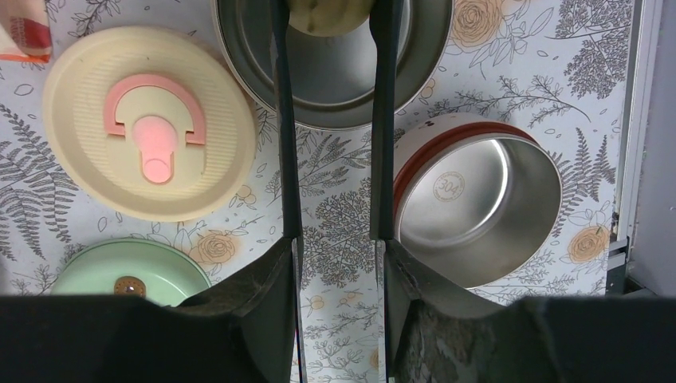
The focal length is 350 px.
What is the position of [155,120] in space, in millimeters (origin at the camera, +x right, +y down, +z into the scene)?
(-107, -43, 197)

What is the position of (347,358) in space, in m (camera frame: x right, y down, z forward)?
(0.006, 0.157, 0.332)

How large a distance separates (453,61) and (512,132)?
66 millimetres

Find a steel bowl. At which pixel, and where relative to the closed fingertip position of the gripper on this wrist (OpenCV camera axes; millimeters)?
[418, 48], offset (43, -98, 36)

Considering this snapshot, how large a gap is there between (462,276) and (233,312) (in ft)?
0.706

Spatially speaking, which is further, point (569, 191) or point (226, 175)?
point (569, 191)

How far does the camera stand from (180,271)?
0.804 feet

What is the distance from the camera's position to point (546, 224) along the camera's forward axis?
229mm

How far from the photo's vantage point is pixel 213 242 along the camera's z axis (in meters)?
0.257

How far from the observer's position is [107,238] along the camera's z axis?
24.3 cm

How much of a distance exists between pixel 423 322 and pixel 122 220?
0.800ft

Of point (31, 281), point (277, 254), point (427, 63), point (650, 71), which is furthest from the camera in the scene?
point (650, 71)

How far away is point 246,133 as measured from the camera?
0.683ft

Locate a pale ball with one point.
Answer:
(323, 14)

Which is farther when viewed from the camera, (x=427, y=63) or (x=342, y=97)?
(x=342, y=97)

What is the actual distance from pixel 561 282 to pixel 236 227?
1.011 feet

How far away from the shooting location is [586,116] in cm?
26.1

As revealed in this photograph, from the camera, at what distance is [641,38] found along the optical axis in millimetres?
246

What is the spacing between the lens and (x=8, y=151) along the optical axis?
20.9cm
